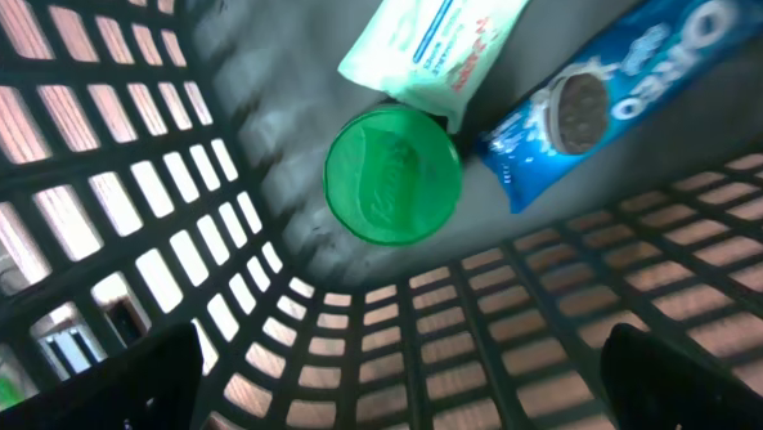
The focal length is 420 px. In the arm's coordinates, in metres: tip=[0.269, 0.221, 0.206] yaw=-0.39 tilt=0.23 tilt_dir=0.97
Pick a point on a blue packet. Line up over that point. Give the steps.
Blue packet: pixel (722, 3)
Where the gripper would land: (385, 218)
Offset right in the image ≈ 0.198 m
Offset up in the image ≈ 0.112 m
Image right, in the arm's axes = (cos(yaw), sin(yaw)) = (cos(-0.39), sin(-0.39)) = (0.925, -0.380)
Image up, in the arm's axes = (-sin(yaw), cos(yaw)) = (0.380, 0.925)
Move = offset right * image right + offset up * image up = 0.198 * (0.925, -0.380) + 0.112 * (0.380, 0.925) = (0.226, 0.028) m
New position = tip + move = (0.269, 0.221) + (0.226, 0.028) = (0.495, 0.249) m
Length of the move = sqrt(0.226^2 + 0.028^2) = 0.228 m
Lined up already (within 0.02 m)? 0.228 >= 0.02, so no
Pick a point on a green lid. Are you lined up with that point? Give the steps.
Green lid: pixel (393, 164)
Where the gripper would land: (385, 218)
Offset right in the image ≈ 0.003 m
Offset up in the image ≈ 0.026 m
Image right, in the arm's axes = (cos(yaw), sin(yaw)) = (cos(-0.39), sin(-0.39)) = (0.925, -0.380)
Image up, in the arm's axes = (-sin(yaw), cos(yaw)) = (0.380, 0.925)
Move = offset right * image right + offset up * image up = 0.003 * (0.925, -0.380) + 0.026 * (0.380, 0.925) = (0.013, 0.023) m
New position = tip + move = (0.269, 0.221) + (0.013, 0.023) = (0.282, 0.244) m
Length of the move = sqrt(0.013^2 + 0.023^2) = 0.026 m
Lined up (within 0.02 m)? 0.026 >= 0.02, so no
